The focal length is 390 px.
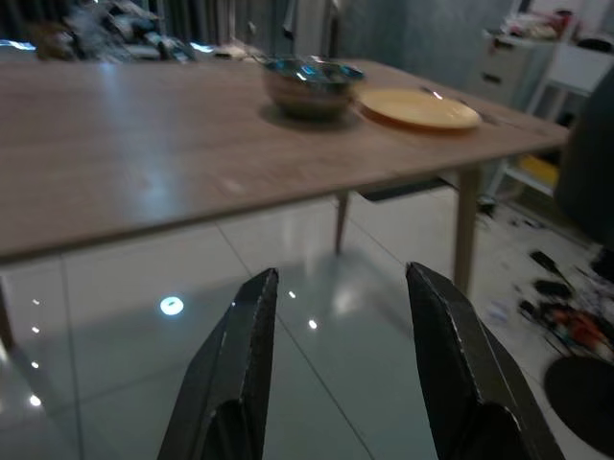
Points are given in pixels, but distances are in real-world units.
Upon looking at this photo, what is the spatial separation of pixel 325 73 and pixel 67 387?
35.51 inches

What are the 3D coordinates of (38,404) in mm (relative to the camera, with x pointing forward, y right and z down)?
(872, -604, 390)

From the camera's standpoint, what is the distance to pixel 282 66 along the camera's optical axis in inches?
24.80

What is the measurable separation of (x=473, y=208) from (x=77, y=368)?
99.0cm

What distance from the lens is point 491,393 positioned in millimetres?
67

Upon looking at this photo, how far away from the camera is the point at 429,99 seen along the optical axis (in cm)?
73.1

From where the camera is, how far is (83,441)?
821 mm

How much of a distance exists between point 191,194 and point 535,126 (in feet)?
2.034

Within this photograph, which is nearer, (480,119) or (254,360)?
(254,360)

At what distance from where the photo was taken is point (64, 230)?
310 millimetres

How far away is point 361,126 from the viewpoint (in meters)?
0.581

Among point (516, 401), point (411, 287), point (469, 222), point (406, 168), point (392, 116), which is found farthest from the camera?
point (469, 222)

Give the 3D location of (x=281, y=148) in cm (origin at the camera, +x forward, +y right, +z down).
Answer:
(48.4, -3.5, -10.1)

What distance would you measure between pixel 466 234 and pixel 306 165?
0.519m

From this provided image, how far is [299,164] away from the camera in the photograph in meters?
0.445

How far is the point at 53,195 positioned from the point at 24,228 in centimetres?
5.3

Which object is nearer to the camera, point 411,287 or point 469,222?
point 411,287

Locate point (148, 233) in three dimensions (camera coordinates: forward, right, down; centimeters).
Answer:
(32.9, -13.6, 0.3)

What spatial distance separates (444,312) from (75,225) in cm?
32.0

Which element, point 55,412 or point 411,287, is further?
point 55,412

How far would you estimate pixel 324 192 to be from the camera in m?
0.400

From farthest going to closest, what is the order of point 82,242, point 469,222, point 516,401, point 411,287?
point 469,222, point 82,242, point 411,287, point 516,401

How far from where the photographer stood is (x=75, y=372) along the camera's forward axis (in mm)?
942
